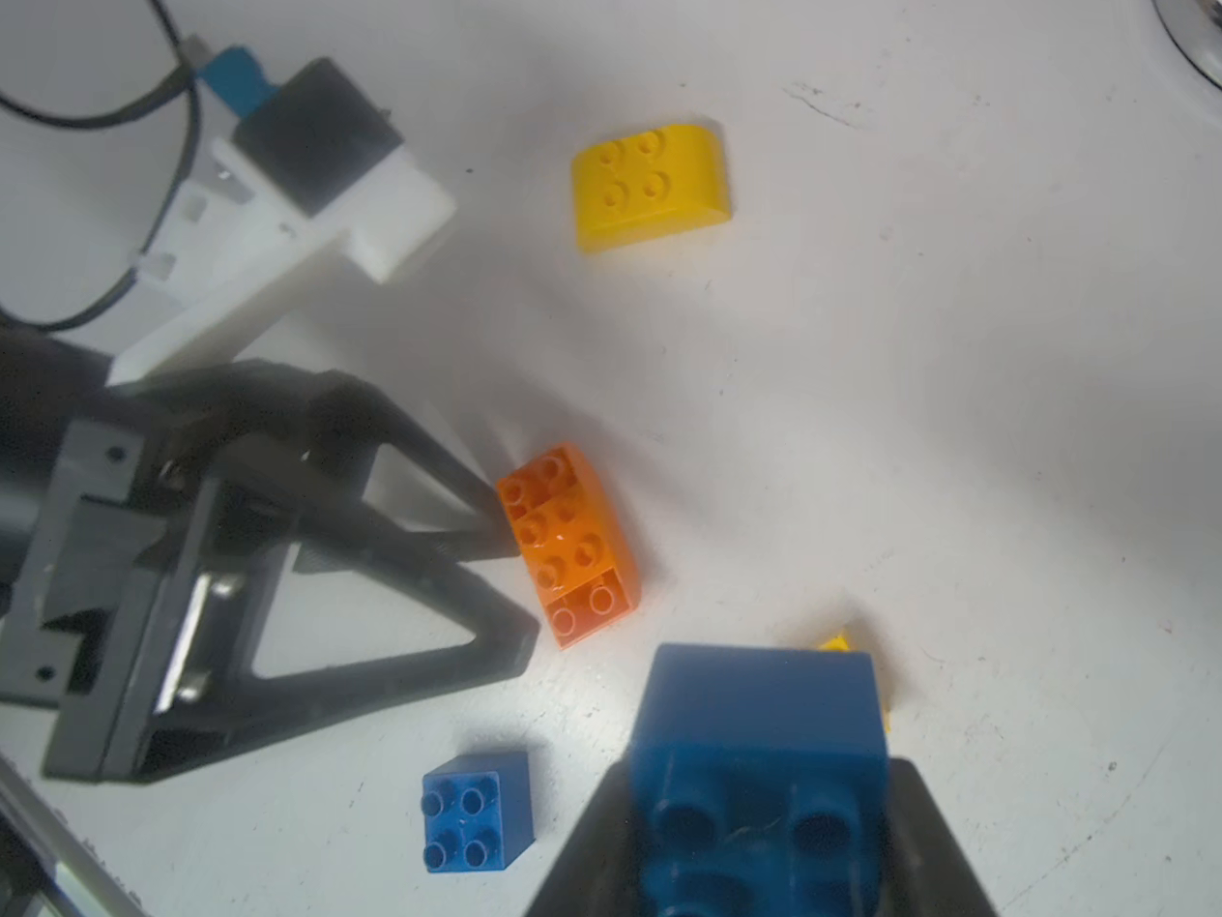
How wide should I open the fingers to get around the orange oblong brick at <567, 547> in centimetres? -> 3.6
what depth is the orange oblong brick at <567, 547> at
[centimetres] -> 23.1
